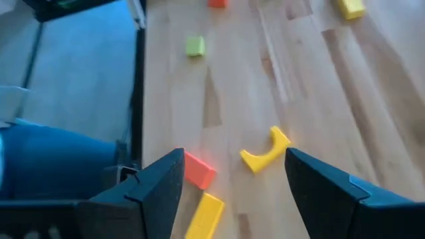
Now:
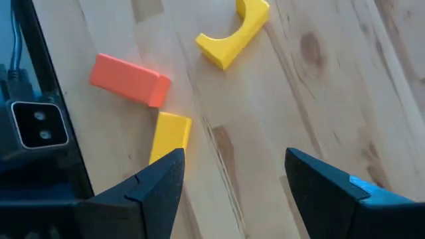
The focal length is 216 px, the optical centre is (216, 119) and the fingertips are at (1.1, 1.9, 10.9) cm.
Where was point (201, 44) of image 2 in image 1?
[243, 156]
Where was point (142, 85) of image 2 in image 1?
[199, 174]
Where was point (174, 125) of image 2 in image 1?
[212, 205]
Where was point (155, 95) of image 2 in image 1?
[205, 182]
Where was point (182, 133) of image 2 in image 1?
[216, 212]
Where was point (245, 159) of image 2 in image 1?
out of view
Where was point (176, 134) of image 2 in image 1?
[212, 212]
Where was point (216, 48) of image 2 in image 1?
[251, 161]
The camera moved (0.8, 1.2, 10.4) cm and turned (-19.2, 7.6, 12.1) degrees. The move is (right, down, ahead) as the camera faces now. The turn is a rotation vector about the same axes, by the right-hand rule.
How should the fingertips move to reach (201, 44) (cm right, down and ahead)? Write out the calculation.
Same point in image 1: (243, 156)
Lens distortion: small
Corrected for the turn = (243, 156) rotated by (19.2, -7.6, -12.1) degrees = (214, 80)
Shift in y = 80 − 44 = 36 px
Pixels from centre = 80 − 119 = -39 px
Depth = (focal length × move down − pixels from centre × move ahead) ÷ shift = (216 × 1.2 − (-39) × 10.4) ÷ 36 = (259.2 − (-405.6)) ÷ 36 = 664.8 ÷ 36 = 18.5 cm
Right of the camera = (x − centre x) × depth ÷ focal length = (201 − 216) × 18.5 ÷ 216 = -1.3 cm
Down from the camera = (y − centre y) × depth ÷ focal length = (44 − 119) × 18.5 ÷ 216 = -6.4 cm
Offset = (right, down, depth) − fingertips = (-1.3, -6.4, 18.5) − (1.1, 1.9, 10.9) = (-2.4, -8.3, 7.6) cm
Is that point where the fingertips would close? no
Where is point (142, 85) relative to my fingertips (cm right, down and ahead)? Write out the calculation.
Same point in image 1: (199, 174)
Lens distortion: small
Corrected for the turn = (199, 174) rotated by (19.2, -7.6, -12.1) degrees = (175, 106)
Shift in x = 175 − 142 = 33 px
Pixels from centre = 175 − 216 = -41 px
Depth = (focal length × move right − pixels from centre × move ahead) ÷ shift = (216 × 0.8 − (-41) × 10.4) ÷ 33 = (172.8 − (-426.4)) ÷ 33 = 599.2 ÷ 33 = 18.2 cm
Right of the camera = (x − centre x) × depth ÷ focal length = (142 − 216) × 18.2 ÷ 216 = -6.2 cm
Down from the camera = (y − centre y) × depth ÷ focal length = (85 − 119) × 18.2 ÷ 216 = -2.9 cm
Offset = (right, down, depth) − fingertips = (-6.2, -2.9, 18.2) − (1.1, 1.9, 10.9) = (-7.3, -4.8, 7.3) cm
Is that point where the fingertips would close? no
